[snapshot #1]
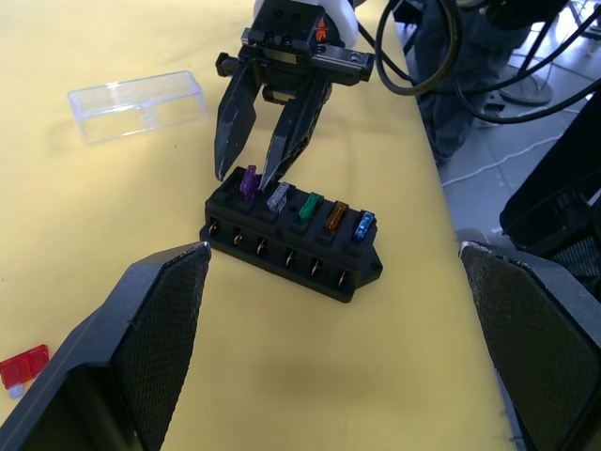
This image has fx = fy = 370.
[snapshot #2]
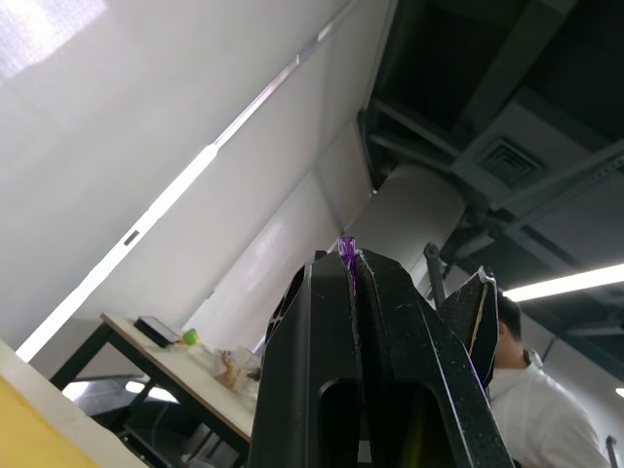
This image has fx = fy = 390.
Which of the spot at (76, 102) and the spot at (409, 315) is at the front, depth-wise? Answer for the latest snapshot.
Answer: the spot at (409, 315)
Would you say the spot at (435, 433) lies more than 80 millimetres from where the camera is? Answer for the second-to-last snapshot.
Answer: yes
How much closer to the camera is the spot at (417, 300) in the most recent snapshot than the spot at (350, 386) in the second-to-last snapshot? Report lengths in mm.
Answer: 104 millimetres
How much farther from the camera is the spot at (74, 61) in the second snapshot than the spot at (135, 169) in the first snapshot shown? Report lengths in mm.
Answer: 604 millimetres
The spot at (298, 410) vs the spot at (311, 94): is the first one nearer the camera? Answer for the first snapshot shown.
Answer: yes
